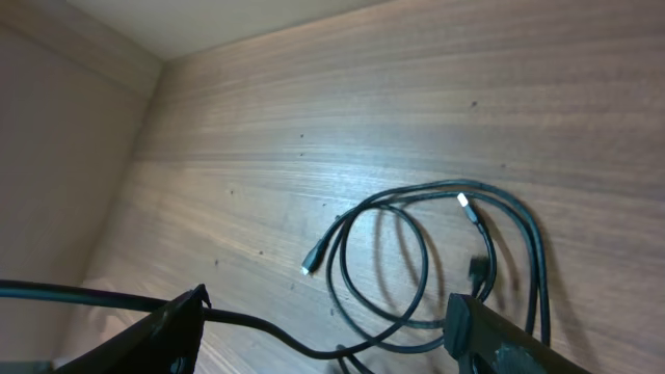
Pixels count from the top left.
How far back from the lens is the spot at x=325, y=184, in centimeters?
Depth: 42.5cm.
For this image, determine the depth of the spot at x=262, y=103. [centimeters]
Estimated at 56.3cm.
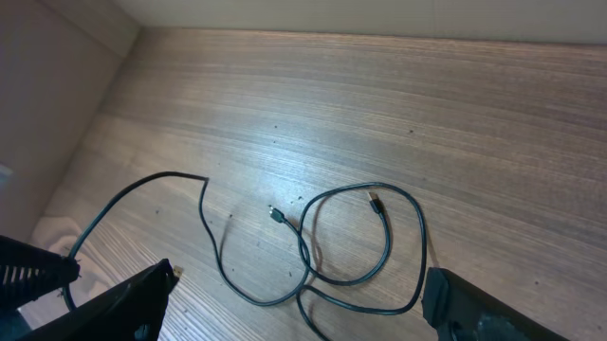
How far back from the lens is the spot at x=25, y=280, in centimeters?
Depth: 24.2cm.
For this image, determine the depth of the spot at x=383, y=244. [centimeters]
Estimated at 40.7cm.
